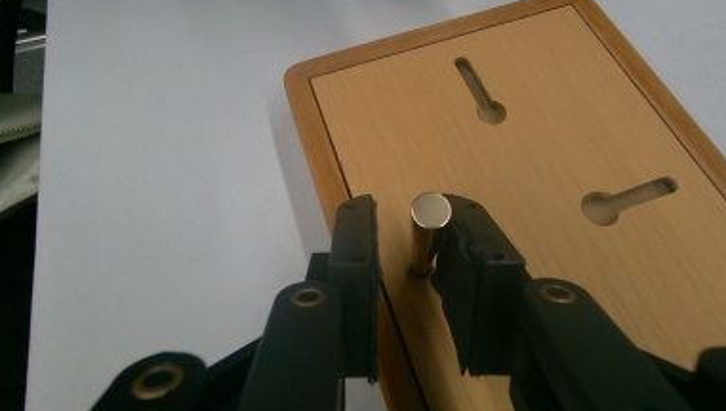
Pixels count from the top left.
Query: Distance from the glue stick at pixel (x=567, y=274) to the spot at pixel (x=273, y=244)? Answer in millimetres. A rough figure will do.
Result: Can't see any glue stick.
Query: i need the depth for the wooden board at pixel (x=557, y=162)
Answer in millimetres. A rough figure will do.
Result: 136
